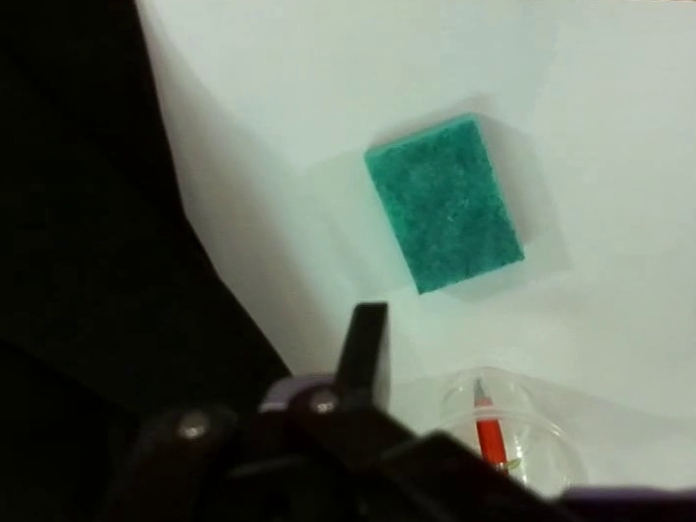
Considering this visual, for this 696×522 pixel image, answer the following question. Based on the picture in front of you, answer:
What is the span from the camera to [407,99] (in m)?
0.371

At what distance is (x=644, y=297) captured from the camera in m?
0.394

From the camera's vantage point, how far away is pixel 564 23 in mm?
347

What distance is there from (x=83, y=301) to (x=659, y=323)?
307 millimetres

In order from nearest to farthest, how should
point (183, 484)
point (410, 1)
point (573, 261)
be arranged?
point (183, 484), point (410, 1), point (573, 261)

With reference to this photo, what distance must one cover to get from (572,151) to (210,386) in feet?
0.742

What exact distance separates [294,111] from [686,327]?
0.824ft

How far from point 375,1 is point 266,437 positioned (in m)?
0.286

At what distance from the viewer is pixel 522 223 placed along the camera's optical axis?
389 mm

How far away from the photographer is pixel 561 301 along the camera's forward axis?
402 mm

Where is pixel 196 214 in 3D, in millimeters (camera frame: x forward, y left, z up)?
(405, 80, 25)

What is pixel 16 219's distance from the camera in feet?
1.183

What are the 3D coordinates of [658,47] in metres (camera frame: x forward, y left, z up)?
(0.345, -0.155, 0.107)

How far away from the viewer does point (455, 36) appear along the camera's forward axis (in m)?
0.356

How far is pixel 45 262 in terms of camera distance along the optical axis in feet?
1.200

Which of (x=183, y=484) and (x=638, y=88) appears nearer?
(x=183, y=484)

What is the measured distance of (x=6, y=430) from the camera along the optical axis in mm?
403

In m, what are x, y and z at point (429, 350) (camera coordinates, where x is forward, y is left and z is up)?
(0.422, -0.048, -0.053)

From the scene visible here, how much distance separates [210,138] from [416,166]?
0.354 ft

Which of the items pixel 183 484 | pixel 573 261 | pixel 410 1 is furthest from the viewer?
pixel 573 261

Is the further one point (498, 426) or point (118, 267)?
point (498, 426)

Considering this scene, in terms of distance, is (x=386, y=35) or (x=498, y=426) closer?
(x=386, y=35)

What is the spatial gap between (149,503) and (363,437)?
29mm
